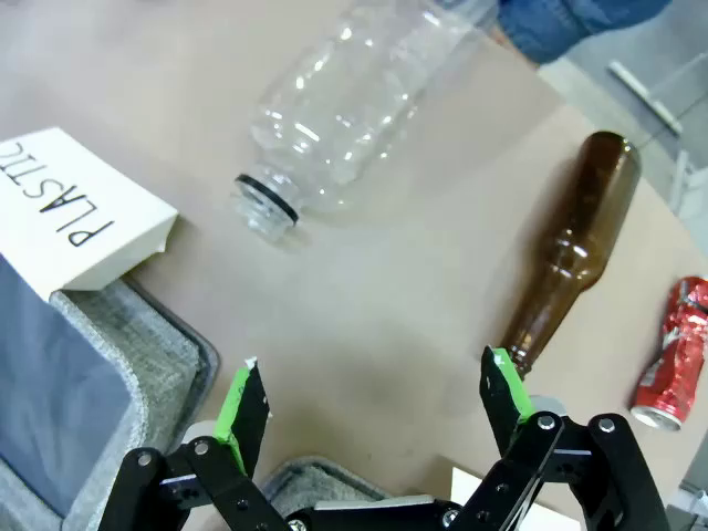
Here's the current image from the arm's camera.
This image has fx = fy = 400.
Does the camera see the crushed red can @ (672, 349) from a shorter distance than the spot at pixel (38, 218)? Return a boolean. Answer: False
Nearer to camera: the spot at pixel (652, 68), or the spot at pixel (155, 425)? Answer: spot at pixel (155, 425)
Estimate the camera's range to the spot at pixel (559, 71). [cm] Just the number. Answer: 130.3
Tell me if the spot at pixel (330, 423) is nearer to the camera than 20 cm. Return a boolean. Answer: False
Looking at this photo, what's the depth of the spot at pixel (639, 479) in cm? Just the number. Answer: 6.5
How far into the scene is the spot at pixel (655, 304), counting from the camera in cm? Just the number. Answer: 28.3
